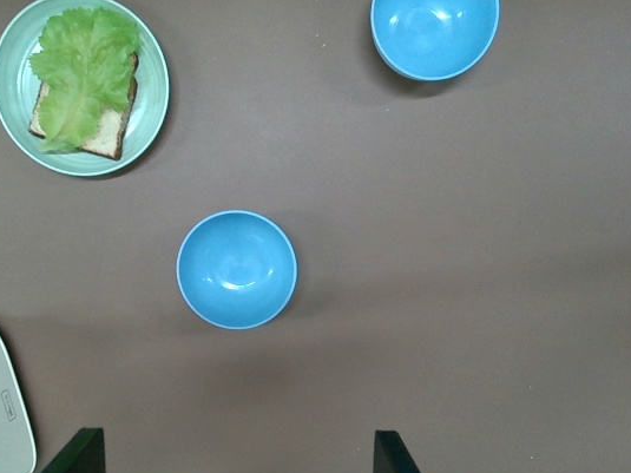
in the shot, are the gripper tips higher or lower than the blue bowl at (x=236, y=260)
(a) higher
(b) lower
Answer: b
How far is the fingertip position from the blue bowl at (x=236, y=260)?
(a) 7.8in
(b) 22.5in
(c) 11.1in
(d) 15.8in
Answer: d
